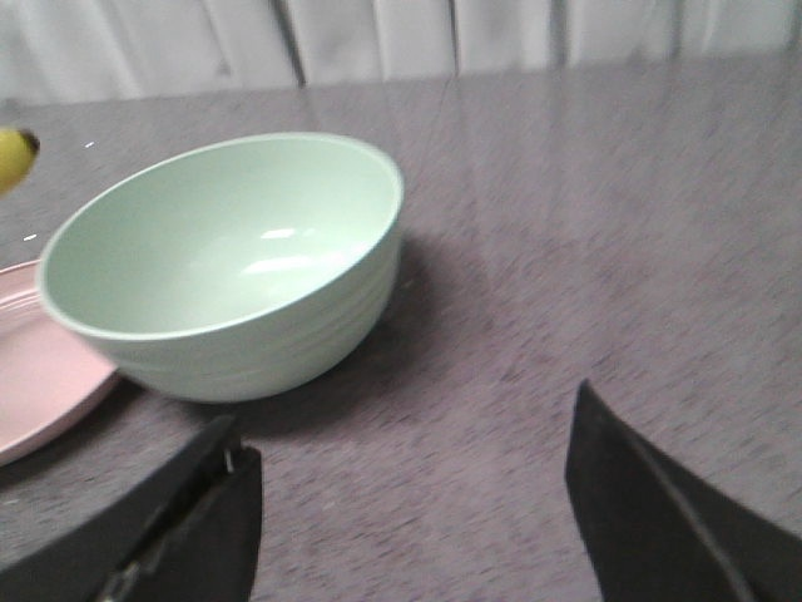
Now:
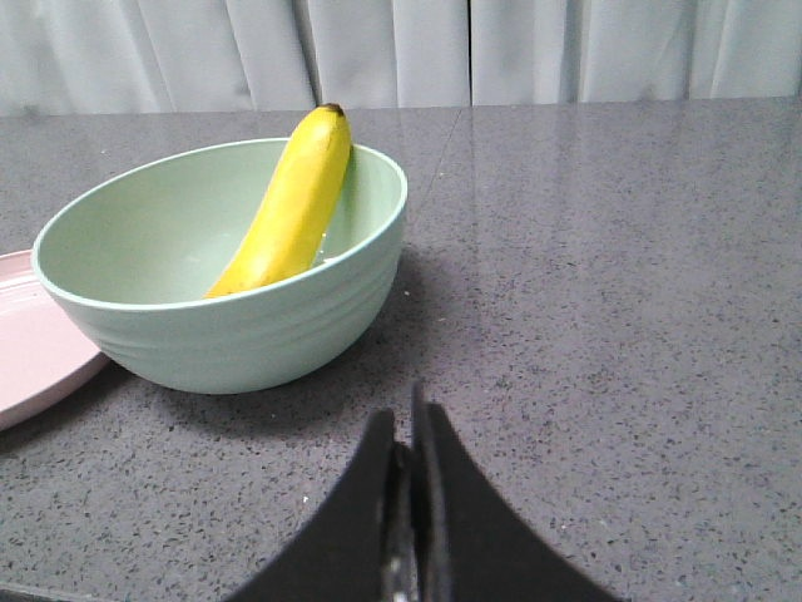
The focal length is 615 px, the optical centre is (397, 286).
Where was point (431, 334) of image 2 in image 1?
[437, 326]
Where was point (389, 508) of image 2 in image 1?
on the gripper
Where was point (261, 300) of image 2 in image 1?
[271, 322]
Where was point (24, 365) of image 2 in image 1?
[37, 382]
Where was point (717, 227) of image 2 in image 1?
[714, 196]
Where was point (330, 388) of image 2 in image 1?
[342, 389]
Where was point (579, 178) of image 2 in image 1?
[574, 149]
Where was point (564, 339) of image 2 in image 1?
[569, 325]
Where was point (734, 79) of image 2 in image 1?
[726, 32]
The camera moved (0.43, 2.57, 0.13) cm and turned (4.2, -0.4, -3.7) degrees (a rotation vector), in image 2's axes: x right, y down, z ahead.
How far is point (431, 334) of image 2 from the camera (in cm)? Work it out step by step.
Match in image 1: (437, 326)
Lens distortion: small
Corrected for the turn = (437, 326) rotated by (-4.2, 0.4, 3.7) degrees = (437, 374)
Parallax in y = 374 − 334 = 40 px
Pixels from centre = 374 − 286 = 88 px
Depth = (focal length × move down − pixels from centre × move ahead) / parallax = (615 × 2.57 − 88 × 0.13) / 40 = (1580.55 − 11.44) / 40 = 1569.11 / 40 = 39.2 cm
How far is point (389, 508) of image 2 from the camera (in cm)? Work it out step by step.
Match in image 1: it moves with the camera, so can't triangulate
Depth by eye ≈ 8.2 cm
